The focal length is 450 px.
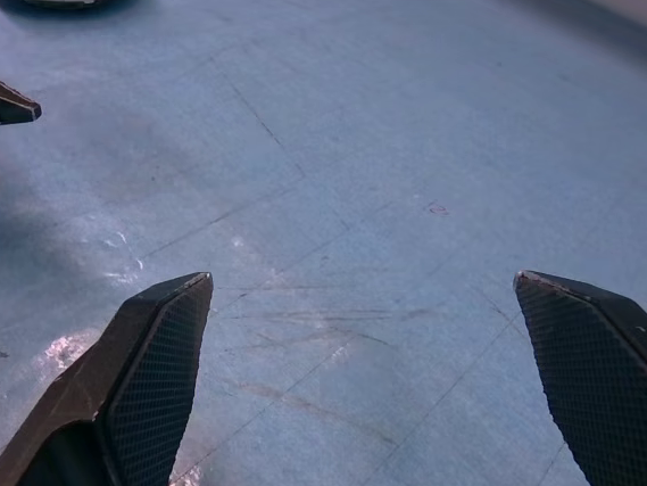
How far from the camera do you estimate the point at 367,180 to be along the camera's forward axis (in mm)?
222

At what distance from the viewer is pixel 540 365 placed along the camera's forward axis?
0.315 feet

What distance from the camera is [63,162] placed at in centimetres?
19.5

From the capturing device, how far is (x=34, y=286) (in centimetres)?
15.5

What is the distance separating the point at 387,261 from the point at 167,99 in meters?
0.15

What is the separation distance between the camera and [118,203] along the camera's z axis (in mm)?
185

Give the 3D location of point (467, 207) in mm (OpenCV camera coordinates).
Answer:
(71, -17, 222)

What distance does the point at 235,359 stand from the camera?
0.15m

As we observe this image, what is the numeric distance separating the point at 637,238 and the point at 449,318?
0.13m

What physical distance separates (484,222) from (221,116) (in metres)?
0.14

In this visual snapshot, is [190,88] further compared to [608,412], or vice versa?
[190,88]

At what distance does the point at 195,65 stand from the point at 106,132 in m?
0.08

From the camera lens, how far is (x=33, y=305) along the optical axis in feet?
0.49

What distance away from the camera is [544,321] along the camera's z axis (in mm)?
93

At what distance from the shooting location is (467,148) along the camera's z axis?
257 mm

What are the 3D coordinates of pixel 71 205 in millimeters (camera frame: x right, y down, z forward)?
(-104, -15, 180)

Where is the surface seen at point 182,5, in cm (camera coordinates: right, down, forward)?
(-10.0, -16.9, 31.0)

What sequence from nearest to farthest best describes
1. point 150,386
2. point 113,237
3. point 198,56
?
1. point 150,386
2. point 113,237
3. point 198,56

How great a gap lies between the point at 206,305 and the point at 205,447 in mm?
57

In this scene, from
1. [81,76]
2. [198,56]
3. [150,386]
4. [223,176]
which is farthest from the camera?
[198,56]

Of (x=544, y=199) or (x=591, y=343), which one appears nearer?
(x=591, y=343)

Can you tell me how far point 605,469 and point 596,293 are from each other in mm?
29

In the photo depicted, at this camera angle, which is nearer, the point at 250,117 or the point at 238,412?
the point at 238,412
